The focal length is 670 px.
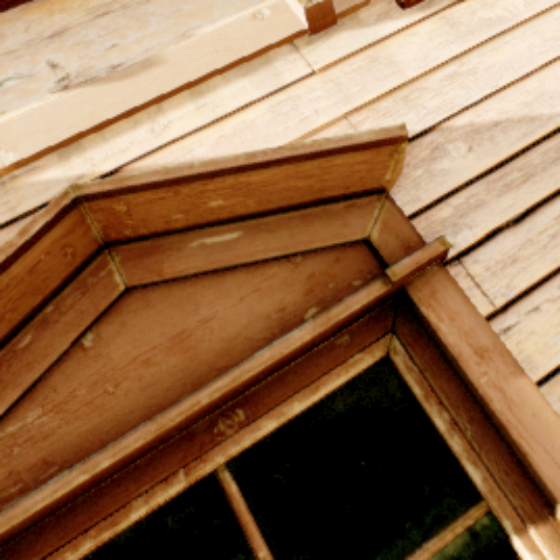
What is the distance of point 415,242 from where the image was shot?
4.98 feet

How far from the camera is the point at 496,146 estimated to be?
1619mm

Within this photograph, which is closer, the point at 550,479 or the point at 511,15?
the point at 550,479

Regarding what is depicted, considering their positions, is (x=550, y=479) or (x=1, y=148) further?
(x=1, y=148)

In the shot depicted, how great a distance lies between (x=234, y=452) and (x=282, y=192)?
22.0 inches

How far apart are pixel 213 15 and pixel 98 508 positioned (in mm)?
1262

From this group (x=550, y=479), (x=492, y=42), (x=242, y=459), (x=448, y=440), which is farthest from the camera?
(x=492, y=42)

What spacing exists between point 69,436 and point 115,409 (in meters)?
0.10

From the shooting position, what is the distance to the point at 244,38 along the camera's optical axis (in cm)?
178

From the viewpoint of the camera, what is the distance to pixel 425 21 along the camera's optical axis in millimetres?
1786

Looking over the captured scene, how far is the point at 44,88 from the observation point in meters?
1.80

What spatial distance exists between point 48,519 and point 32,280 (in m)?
0.46

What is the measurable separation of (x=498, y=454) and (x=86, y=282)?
3.12 feet

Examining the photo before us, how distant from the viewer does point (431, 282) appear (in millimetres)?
1481

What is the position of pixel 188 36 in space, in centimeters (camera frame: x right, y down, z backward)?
(-26, -69, -183)

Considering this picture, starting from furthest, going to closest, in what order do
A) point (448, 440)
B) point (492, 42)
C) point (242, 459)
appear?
point (492, 42) > point (242, 459) > point (448, 440)

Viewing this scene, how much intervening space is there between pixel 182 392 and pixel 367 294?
43cm

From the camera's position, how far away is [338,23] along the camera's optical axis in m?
1.81

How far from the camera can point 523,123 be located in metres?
1.64

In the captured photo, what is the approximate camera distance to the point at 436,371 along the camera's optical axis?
1.49 meters

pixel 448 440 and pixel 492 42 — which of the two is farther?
pixel 492 42

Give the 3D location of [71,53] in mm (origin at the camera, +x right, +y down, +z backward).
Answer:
(-575, -636, -1837)

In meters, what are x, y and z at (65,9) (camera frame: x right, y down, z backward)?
(-0.62, -0.79, -1.90)
